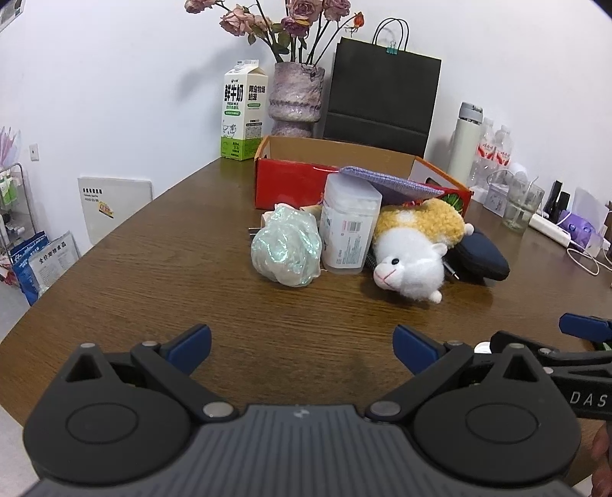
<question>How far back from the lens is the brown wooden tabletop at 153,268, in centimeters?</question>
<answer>Approximately 25 cm.</answer>
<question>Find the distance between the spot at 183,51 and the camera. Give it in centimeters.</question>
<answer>Estimated at 64 cm.</answer>
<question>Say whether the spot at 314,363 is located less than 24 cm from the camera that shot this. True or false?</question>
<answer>True.</answer>
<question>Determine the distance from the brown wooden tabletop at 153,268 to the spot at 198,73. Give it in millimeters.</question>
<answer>Around 723 mm.</answer>
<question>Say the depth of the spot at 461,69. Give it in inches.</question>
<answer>23 in from the camera.</answer>
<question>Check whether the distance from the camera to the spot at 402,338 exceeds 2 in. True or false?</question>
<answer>True.</answer>
